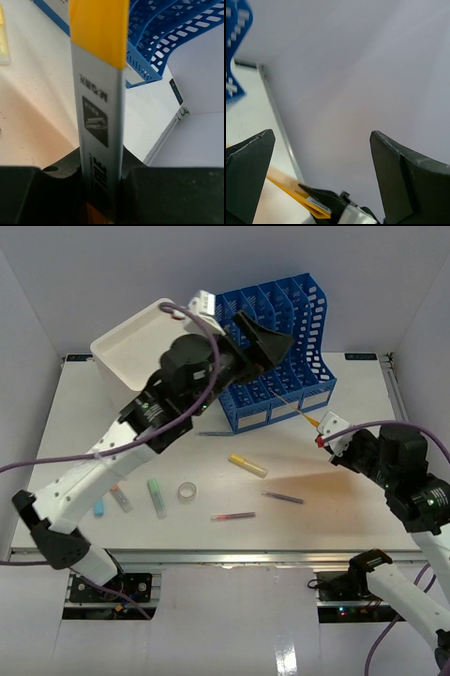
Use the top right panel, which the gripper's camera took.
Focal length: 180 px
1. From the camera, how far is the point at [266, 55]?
81.3 cm
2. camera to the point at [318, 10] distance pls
69.2 cm
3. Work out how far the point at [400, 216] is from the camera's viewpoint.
8.9 cm
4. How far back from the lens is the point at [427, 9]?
57.6 cm
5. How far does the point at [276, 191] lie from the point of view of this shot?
63.2 cm
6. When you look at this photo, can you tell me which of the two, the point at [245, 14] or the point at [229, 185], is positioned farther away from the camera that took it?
the point at [245, 14]
